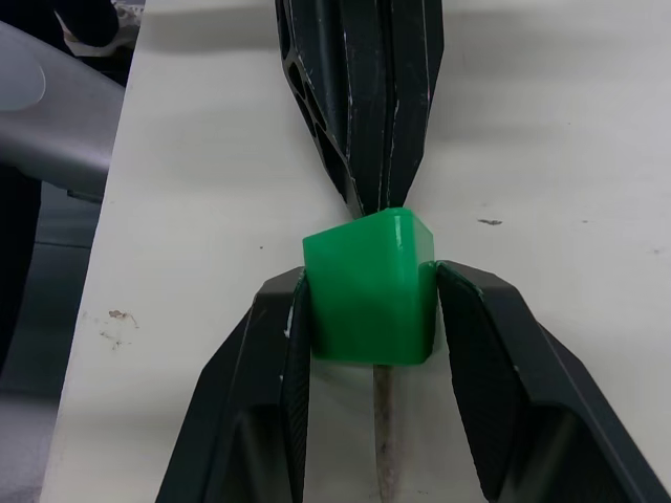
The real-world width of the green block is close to 2.7 centimeters.
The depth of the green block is 8.2 centimeters.
